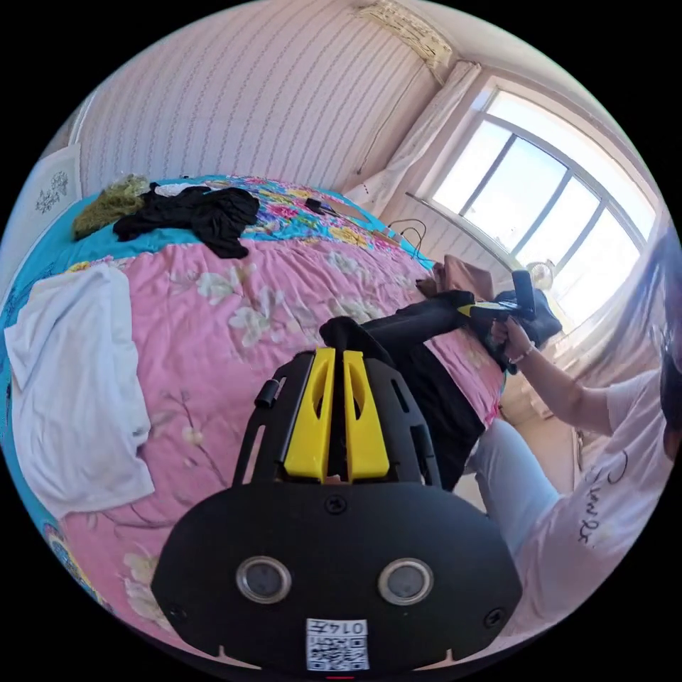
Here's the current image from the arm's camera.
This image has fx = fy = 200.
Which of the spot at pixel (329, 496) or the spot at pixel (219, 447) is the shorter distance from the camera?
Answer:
The spot at pixel (329, 496)
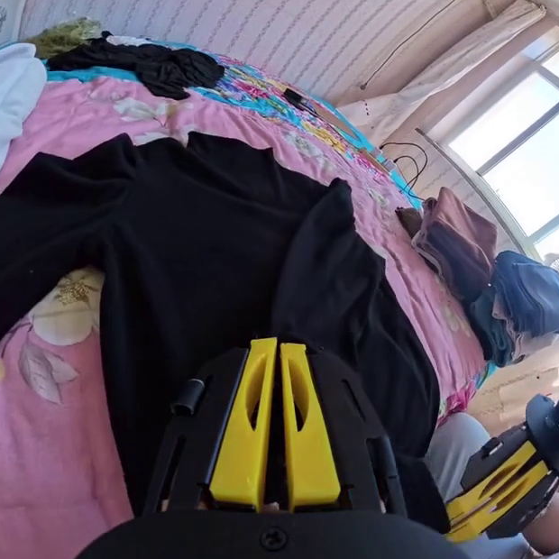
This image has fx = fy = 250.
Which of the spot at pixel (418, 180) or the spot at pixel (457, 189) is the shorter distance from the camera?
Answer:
The spot at pixel (457, 189)
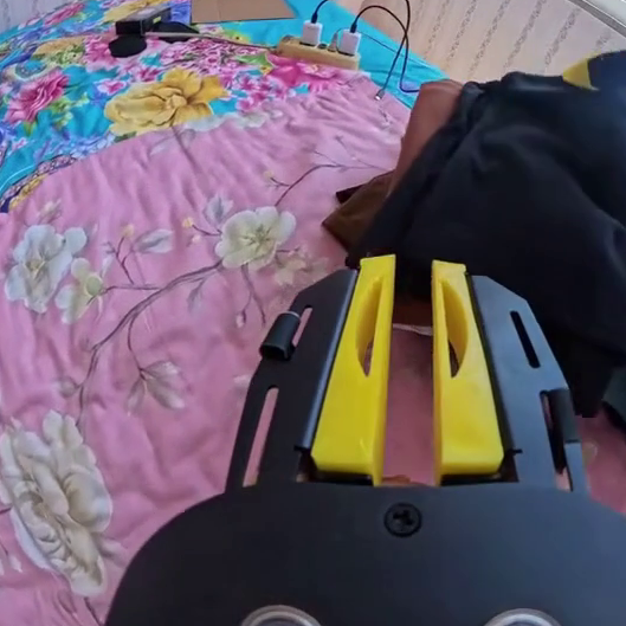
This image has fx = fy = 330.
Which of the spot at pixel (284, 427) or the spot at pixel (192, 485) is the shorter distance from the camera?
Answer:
The spot at pixel (284, 427)
